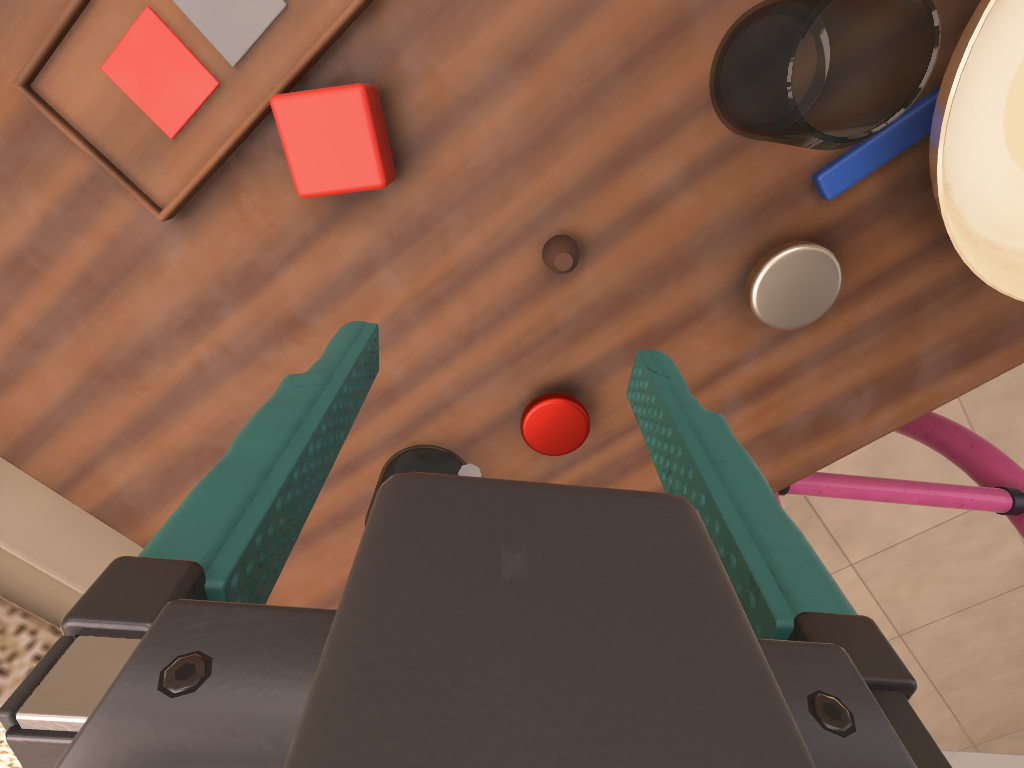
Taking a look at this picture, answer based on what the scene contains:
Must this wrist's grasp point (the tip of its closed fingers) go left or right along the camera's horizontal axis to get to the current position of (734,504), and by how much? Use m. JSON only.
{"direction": "right", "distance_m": 0.045}

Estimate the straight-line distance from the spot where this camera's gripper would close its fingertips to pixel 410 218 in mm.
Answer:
220

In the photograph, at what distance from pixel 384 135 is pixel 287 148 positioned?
56 mm

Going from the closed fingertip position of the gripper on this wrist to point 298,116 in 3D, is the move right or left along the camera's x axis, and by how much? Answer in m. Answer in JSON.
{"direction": "left", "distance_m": 0.117}

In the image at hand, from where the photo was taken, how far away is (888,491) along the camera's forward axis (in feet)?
1.93

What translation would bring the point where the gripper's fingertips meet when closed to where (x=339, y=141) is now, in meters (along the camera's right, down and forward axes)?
(-0.096, -0.130, 0.128)

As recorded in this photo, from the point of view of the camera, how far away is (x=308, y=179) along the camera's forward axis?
0.31 metres

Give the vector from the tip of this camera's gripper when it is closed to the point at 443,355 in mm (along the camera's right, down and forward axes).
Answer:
(-51, -14, 231)

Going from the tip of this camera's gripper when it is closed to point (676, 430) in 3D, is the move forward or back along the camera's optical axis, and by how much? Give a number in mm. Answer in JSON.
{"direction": "back", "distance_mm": 42}

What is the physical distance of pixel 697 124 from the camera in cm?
32.5

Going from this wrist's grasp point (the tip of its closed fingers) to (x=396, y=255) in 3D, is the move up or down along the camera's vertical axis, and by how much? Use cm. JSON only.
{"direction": "up", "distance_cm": 8.1}

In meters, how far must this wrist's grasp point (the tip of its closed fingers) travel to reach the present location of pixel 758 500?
0.09

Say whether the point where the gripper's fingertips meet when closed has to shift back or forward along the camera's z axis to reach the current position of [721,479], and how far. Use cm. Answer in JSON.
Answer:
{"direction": "back", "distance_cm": 6.0}

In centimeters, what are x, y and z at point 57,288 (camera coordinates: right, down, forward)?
(-32.4, -6.8, 37.3)

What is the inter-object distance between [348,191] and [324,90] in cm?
5.3

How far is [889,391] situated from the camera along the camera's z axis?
16.41 inches

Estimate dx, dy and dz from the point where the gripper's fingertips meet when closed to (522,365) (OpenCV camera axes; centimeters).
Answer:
(1.0, -0.6, 23.6)

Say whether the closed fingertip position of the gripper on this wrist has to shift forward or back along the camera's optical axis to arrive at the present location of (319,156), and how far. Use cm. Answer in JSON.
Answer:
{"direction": "forward", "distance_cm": 13.2}

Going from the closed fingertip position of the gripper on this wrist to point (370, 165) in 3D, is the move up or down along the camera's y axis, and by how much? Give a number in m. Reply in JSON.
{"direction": "up", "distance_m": 0.119}

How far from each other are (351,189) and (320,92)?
0.05 meters
